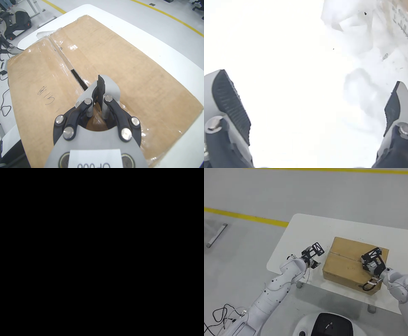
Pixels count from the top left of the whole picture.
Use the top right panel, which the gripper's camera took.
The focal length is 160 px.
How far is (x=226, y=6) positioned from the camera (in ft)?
1.29

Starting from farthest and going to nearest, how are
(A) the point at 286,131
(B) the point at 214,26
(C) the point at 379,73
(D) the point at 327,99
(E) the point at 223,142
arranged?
1. (B) the point at 214,26
2. (A) the point at 286,131
3. (D) the point at 327,99
4. (C) the point at 379,73
5. (E) the point at 223,142

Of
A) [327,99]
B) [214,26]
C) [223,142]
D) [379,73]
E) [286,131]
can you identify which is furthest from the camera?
[214,26]

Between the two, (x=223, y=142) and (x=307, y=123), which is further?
(x=307, y=123)

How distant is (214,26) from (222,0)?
0.224 feet

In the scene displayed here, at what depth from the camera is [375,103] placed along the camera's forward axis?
24.4 cm

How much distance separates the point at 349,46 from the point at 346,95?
0.08 metres

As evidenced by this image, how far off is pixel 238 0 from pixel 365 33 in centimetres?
30.6

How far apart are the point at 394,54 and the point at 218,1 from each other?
43.1 cm

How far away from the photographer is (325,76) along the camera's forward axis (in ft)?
0.92

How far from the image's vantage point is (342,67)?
0.27m

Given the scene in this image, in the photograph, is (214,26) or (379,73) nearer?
(379,73)

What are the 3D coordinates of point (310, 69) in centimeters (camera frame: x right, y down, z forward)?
(0.8, -2.6, 29.4)

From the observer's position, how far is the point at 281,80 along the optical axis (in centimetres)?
32.6

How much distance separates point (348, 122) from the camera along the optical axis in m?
0.27

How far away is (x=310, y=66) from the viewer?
29.3cm

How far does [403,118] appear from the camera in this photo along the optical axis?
90 millimetres

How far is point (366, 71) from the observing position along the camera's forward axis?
24.9 centimetres

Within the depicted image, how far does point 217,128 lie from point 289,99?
9.41 inches

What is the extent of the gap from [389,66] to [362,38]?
6.0 centimetres

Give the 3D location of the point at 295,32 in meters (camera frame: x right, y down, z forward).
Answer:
(-0.020, -0.099, 0.305)

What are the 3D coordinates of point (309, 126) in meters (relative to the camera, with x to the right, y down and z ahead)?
(0.007, 0.077, 0.301)

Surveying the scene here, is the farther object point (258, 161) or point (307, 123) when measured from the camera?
point (258, 161)
